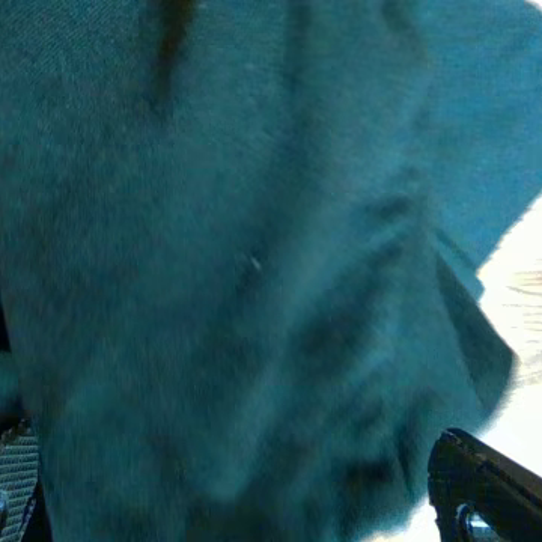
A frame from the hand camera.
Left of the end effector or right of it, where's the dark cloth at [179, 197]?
left
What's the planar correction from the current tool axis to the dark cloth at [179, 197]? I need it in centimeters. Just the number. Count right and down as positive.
[-1.1, -4.2]
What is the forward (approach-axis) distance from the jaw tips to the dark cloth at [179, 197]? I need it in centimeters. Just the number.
2.4
